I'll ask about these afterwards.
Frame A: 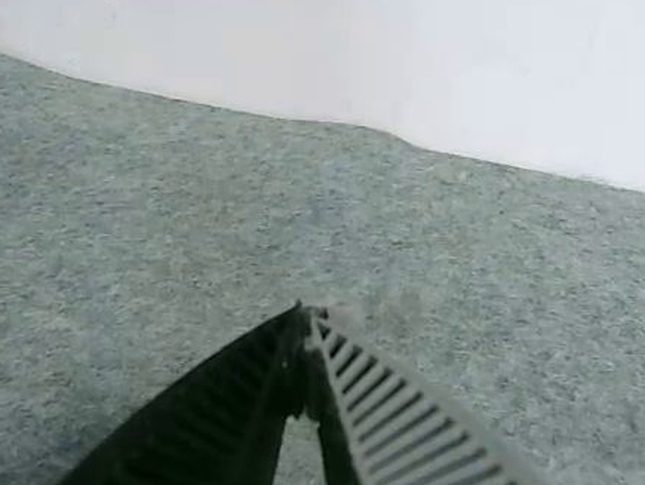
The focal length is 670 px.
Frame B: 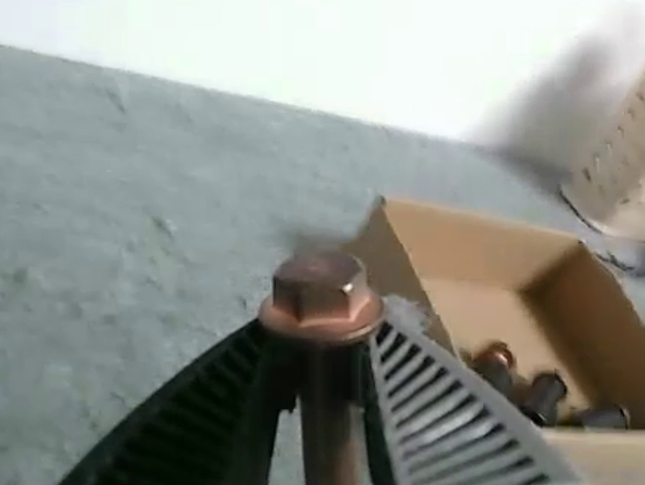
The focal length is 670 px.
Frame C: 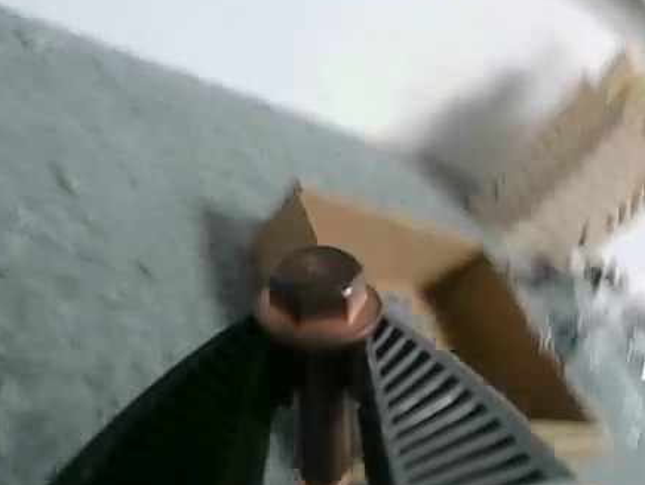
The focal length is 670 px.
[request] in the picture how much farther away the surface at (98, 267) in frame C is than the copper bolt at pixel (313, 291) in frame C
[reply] by 0.175 m
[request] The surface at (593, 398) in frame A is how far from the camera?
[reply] It's 0.278 m away.
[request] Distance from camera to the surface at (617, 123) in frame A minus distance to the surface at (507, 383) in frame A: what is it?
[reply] 0.133 m more distance.
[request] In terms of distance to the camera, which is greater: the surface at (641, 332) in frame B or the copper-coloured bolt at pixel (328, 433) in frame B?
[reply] That would be the surface at (641, 332) in frame B.
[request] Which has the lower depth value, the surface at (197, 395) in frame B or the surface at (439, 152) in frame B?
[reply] The surface at (197, 395) in frame B is closest.
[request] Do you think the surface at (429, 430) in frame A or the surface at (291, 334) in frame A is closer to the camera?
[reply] The surface at (429, 430) in frame A, I think.
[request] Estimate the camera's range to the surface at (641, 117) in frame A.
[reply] The depth is 0.407 m.
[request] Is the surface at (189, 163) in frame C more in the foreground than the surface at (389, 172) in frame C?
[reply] Yep.
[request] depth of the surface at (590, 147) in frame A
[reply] It's roughly 0.426 m from the lens.
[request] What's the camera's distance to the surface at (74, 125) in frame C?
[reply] About 0.356 m.
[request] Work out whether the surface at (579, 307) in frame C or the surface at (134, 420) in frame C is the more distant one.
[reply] The surface at (579, 307) in frame C is farther.
